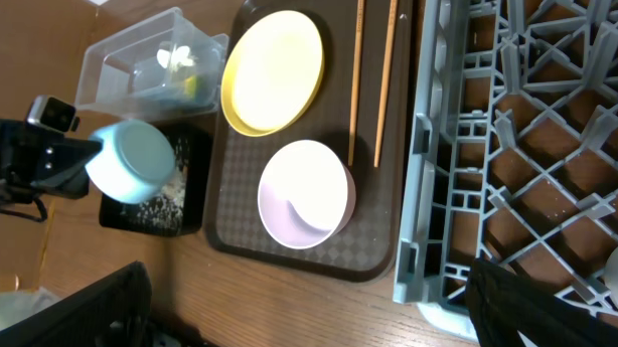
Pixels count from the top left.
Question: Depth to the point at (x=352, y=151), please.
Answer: 37.9 cm

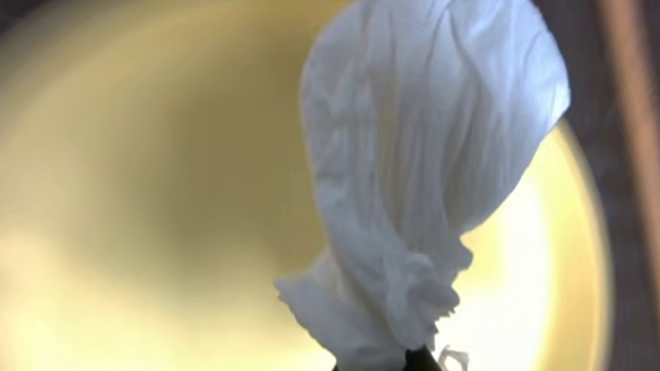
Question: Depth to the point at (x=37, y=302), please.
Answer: 13.9 cm

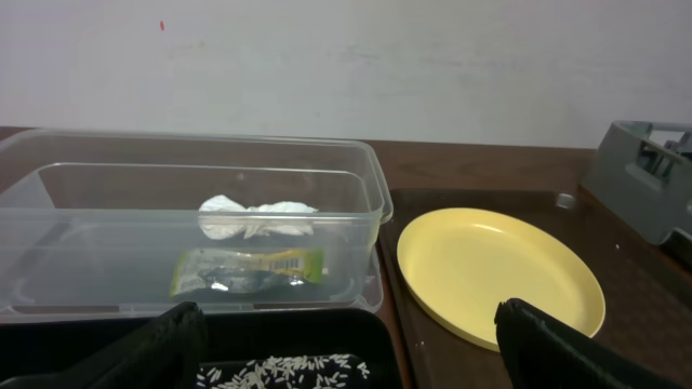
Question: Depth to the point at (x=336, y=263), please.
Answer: 28.8 cm

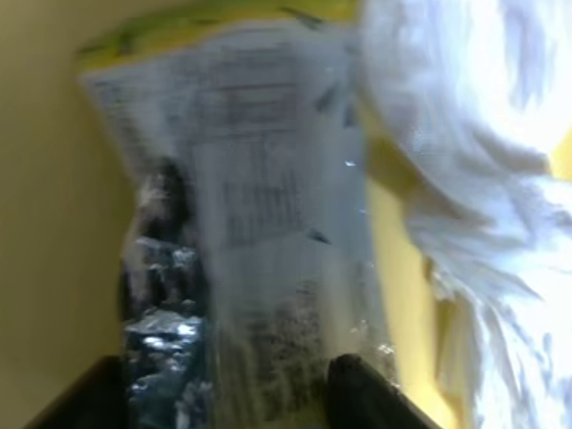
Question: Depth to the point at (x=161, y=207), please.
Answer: 7.8 cm

